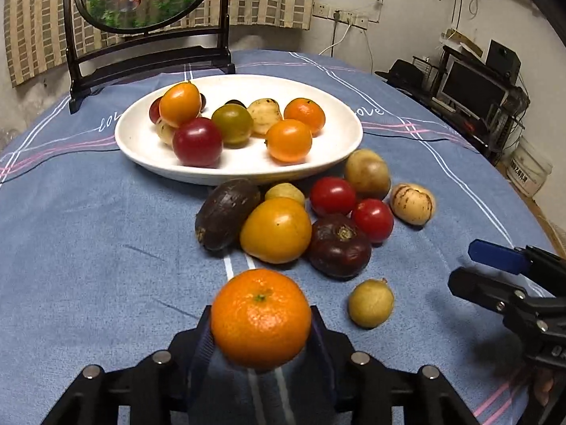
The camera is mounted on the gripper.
(1) How far off is the small yellowish fruit at pixel (371, 303) from the dark passion fruit at pixel (339, 246)? (Unit: cm) Round it.
Solution: 4
(2) Who's farther from the camera here, the small yellowish fruit at pixel (371, 303) or the mandarin?
Solution: small yellowish fruit
(3) Estimate the mandarin's real width, not how big it looks in the image. (Unit: cm) Round it.
Solution: 4
(4) Need depth of the dark passion fruit at pixel (339, 246) from the camera. (Unit: cm) Round it.
Solution: 13
(5) The mandarin at pixel (261, 319) to the white oval plate at pixel (140, 142), how far? (Unit: cm) Round it.
Solution: 21
